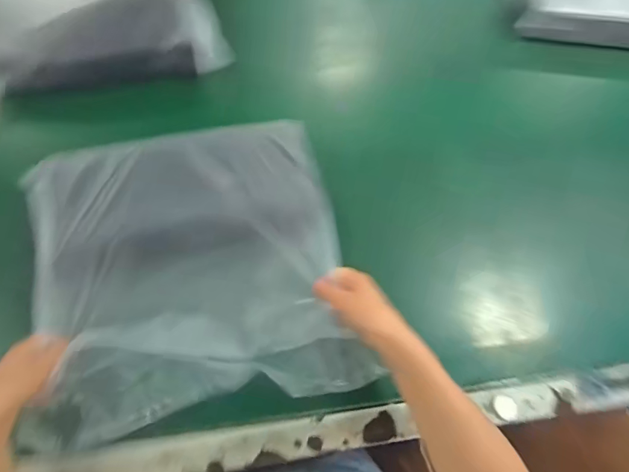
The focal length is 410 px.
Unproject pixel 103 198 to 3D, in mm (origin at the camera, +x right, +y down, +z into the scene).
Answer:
(-293, -52, 540)

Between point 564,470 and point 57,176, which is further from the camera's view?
point 564,470

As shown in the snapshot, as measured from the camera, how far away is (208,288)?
57.2cm

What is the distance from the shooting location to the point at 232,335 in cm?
56.3

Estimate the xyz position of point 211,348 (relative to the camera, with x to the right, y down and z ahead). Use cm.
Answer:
(-14.0, 15.0, 55.3)

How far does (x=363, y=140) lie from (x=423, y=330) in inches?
17.07

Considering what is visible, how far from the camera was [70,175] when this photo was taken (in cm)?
54.9

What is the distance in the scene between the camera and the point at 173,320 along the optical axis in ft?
1.808

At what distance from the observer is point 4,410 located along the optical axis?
16.19 inches

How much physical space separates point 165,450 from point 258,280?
232mm

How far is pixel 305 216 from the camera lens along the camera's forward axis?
0.590 meters

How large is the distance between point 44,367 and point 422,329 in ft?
2.327

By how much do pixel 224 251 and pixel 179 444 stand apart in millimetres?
243

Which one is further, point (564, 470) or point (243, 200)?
point (564, 470)

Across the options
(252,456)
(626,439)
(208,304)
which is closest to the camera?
(252,456)

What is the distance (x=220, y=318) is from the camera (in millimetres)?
567

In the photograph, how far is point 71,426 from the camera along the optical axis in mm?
462

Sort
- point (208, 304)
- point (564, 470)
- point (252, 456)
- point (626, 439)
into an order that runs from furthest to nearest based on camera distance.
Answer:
point (564, 470)
point (626, 439)
point (208, 304)
point (252, 456)

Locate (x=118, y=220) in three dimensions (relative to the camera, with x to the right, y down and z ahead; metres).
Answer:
(-0.267, -0.022, 0.536)

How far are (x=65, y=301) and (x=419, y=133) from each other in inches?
29.28

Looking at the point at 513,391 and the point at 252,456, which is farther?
the point at 513,391

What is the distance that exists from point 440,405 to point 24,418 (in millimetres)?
458

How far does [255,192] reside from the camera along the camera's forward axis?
0.591 meters
